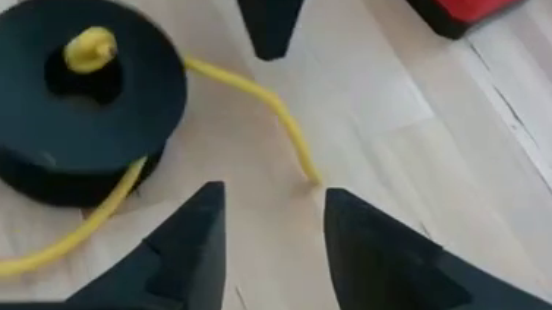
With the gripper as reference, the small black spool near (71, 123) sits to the left.
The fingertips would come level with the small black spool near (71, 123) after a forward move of 39 mm.
